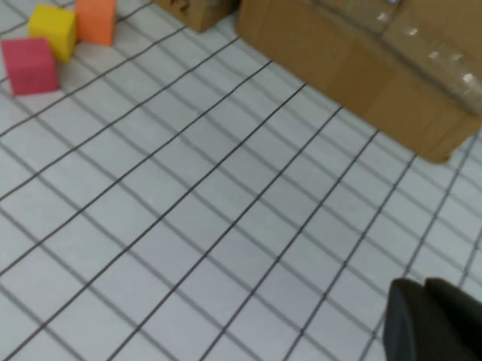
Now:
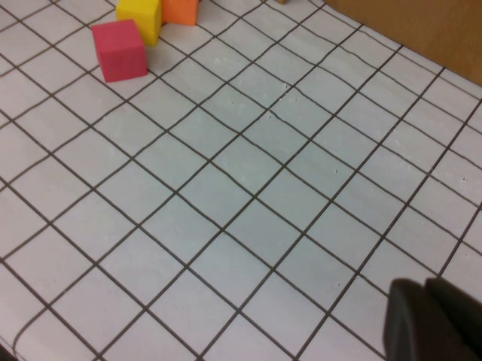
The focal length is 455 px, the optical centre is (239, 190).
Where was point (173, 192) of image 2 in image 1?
[78, 210]
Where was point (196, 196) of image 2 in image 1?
[101, 216]
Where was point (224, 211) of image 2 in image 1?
[129, 231]
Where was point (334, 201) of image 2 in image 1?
[235, 224]
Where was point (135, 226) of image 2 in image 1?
[35, 243]
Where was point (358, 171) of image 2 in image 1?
[260, 198]
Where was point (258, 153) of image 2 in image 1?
[167, 176]
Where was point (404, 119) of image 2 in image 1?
[302, 151]
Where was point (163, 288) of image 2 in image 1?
[61, 307]
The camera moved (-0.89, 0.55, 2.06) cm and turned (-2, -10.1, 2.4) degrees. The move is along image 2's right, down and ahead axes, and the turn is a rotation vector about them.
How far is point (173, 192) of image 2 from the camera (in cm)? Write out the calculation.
Match in image 1: (78, 210)
Lens distortion: small
With the camera's turn undone = (78, 210) rotated by (2, 10.1, -2.4) degrees = (164, 198)
Disparity in x = 164 - 173 = -9 px, too small to triangulate
Estimated depth ≈ 35.5 cm
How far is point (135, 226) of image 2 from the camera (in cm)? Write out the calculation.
Match in image 1: (35, 243)
Lens distortion: small
With the camera's turn undone = (35, 243) rotated by (2, 10.1, -2.4) degrees = (128, 231)
Disparity in x = 128 - 135 = -7 px, too small to triangulate
Estimated depth ≈ 33.6 cm
